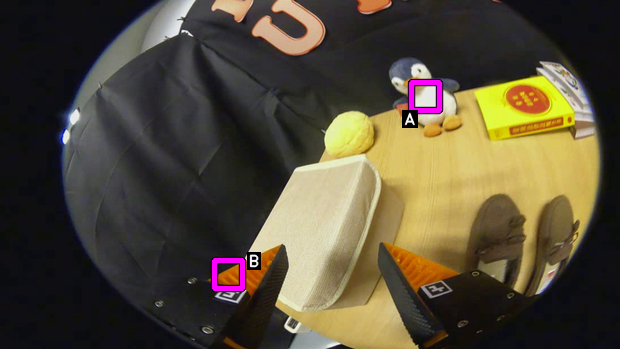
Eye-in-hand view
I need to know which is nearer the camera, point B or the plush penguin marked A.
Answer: point B
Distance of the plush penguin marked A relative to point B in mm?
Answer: 483
